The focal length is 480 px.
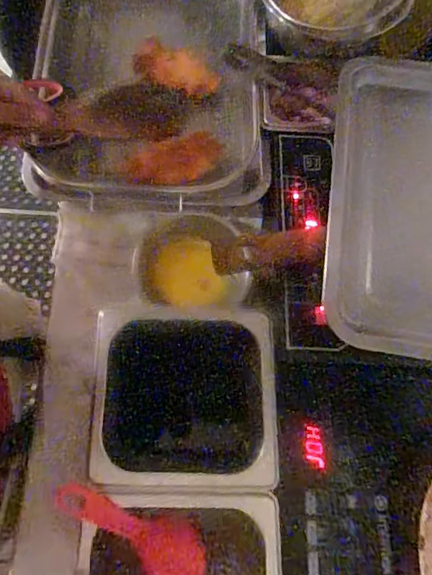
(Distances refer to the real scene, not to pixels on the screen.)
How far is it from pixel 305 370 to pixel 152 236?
8.71 inches

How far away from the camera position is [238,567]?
0.460m

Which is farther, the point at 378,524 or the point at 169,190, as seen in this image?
the point at 169,190

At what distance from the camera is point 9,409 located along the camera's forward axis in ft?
1.520

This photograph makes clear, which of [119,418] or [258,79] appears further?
[258,79]

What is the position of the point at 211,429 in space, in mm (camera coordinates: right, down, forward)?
(-6, 128, 476)

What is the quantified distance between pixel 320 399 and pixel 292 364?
0.134ft

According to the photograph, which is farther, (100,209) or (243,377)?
(100,209)

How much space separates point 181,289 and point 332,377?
0.179 m

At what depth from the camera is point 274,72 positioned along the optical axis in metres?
0.555

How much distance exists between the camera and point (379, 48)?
54.3cm

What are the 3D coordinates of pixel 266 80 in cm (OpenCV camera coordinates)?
(6.2, -25.5, 55.3)

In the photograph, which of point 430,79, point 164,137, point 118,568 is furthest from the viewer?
point 164,137

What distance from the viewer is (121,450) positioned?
0.469 meters

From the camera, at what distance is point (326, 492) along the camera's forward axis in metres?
0.478

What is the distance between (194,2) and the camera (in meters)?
0.653

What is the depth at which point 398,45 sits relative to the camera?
54.4 cm

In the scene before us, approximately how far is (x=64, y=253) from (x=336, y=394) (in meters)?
0.336

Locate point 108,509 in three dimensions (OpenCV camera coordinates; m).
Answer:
(-0.096, 0.189, 0.452)

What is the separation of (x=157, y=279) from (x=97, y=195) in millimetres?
116

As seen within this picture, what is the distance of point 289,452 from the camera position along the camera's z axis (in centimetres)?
48.6

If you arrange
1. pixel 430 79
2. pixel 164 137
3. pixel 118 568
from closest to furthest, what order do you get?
pixel 118 568 → pixel 430 79 → pixel 164 137

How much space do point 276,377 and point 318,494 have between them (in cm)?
10.5
